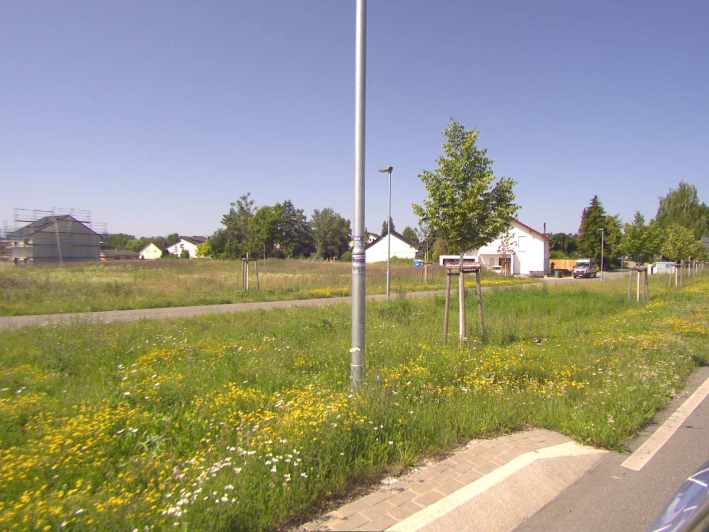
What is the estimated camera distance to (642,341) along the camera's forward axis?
7867 millimetres

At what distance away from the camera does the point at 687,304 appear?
43.7ft

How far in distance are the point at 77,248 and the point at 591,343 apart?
86547 mm

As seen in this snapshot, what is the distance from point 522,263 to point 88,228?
239 feet

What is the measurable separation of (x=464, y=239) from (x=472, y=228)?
11.9 inches

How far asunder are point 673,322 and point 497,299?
9202 mm

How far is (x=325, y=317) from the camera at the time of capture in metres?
13.0

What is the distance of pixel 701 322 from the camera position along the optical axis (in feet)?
31.1

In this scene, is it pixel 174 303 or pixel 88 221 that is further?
pixel 88 221

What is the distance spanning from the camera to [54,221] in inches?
2882

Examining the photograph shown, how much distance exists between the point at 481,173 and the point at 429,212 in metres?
1.34

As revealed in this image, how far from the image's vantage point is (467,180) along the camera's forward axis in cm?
916

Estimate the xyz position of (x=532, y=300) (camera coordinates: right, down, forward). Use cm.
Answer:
(798, 150, 1980)

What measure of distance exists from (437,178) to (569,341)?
3.97 metres

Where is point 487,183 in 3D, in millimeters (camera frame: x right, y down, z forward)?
(2647, -1580, 8739)

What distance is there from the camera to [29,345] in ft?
23.3

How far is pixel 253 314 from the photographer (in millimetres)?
12347

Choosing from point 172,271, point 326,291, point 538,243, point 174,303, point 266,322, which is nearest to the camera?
point 266,322

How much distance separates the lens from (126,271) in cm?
4950

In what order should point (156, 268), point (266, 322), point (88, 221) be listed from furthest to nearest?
point (88, 221), point (156, 268), point (266, 322)

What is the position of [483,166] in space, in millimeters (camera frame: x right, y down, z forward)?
(2669, -1981, 9078)

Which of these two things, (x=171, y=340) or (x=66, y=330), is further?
(x=171, y=340)

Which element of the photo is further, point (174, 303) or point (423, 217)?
point (174, 303)
